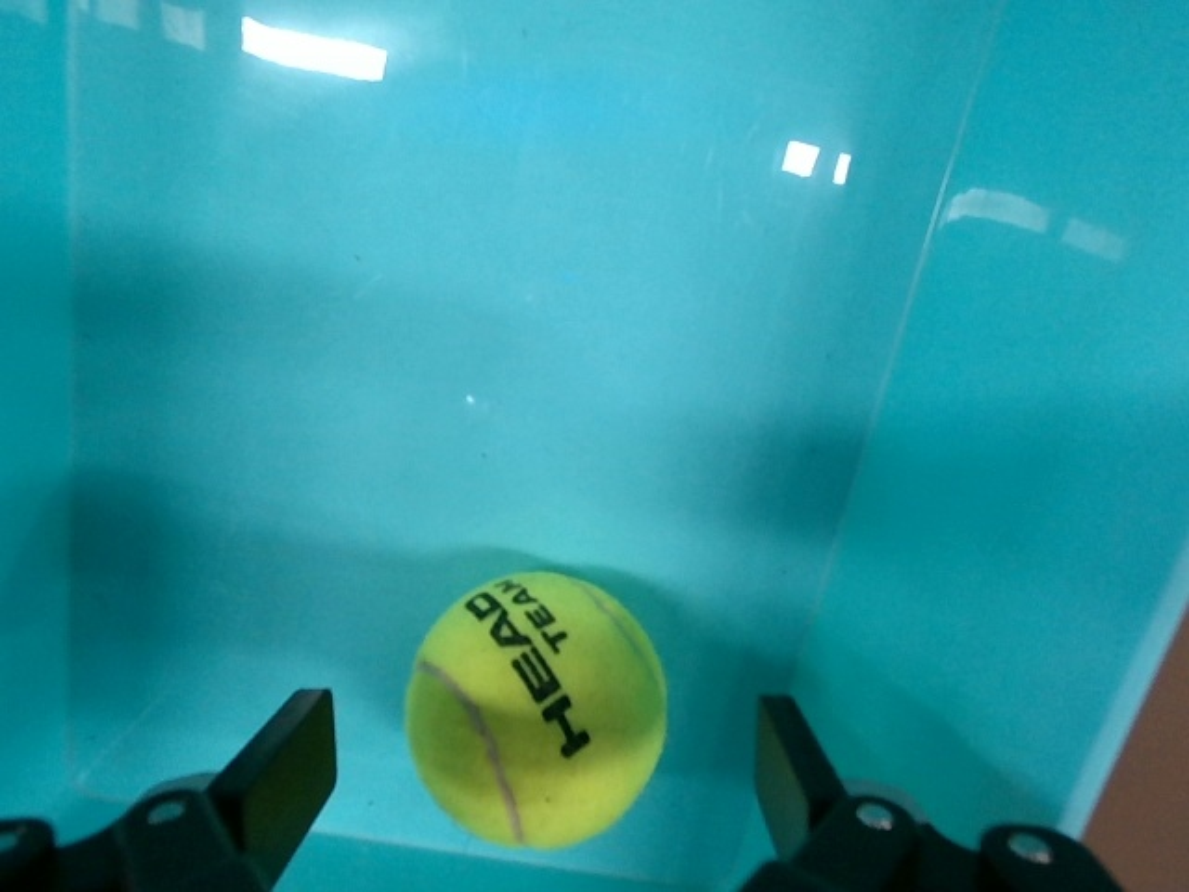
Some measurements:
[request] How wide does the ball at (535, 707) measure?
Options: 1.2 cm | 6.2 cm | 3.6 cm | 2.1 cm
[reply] 6.2 cm
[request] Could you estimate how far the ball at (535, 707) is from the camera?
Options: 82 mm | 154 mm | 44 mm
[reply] 154 mm
